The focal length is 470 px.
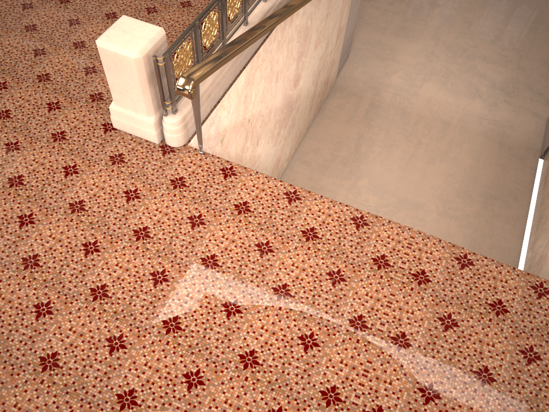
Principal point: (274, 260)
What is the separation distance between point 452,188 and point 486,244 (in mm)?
1138

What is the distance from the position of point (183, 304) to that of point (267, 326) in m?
0.60

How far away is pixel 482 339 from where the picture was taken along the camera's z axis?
3213 mm

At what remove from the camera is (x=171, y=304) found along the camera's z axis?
3.22 m

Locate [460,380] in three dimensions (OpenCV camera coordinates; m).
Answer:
(1.20, 0.78, 3.06)

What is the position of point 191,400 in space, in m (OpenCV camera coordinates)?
(-0.51, 0.86, 2.90)

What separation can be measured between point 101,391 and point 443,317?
7.56 ft

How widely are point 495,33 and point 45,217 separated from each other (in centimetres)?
1025

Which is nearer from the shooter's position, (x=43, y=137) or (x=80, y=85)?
(x=43, y=137)

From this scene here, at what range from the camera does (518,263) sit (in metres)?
7.12

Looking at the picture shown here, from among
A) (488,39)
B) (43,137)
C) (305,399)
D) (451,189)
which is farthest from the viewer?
(488,39)

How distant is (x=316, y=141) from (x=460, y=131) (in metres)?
2.66

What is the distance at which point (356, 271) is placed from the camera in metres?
3.43

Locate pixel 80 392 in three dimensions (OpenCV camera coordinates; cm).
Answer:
(-119, 81, 289)

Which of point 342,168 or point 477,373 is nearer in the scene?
point 477,373

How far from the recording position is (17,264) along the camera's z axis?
332cm

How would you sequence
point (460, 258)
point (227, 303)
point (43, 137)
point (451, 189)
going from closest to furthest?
point (227, 303)
point (460, 258)
point (43, 137)
point (451, 189)

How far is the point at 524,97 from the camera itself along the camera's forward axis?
909 centimetres

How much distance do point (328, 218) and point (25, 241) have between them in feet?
7.38

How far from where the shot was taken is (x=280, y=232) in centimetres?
358

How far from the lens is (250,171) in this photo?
3.87 metres

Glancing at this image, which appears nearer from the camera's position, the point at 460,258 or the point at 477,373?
the point at 477,373

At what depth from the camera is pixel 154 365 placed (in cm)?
300
